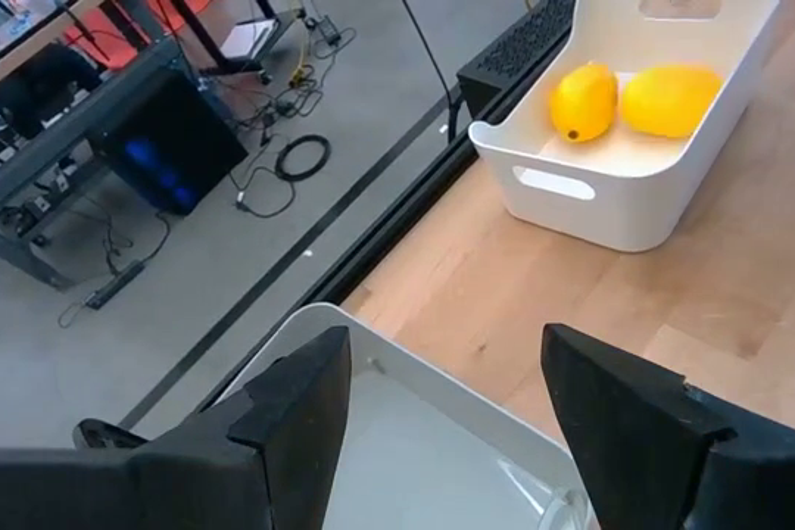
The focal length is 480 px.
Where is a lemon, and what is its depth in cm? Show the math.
Position in the image: (583, 96)
Edge pixels: (583, 66), (583, 140)
Size in the image = 140 − 66 = 74 px
Physical size ≈ 5.8 cm
Depth = focal length × physical size ÷ size in the image = 480 × 5.8 ÷ 74 = 37.6 cm
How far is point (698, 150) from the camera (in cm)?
27.5
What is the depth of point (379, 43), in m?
2.506
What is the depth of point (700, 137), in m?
0.266
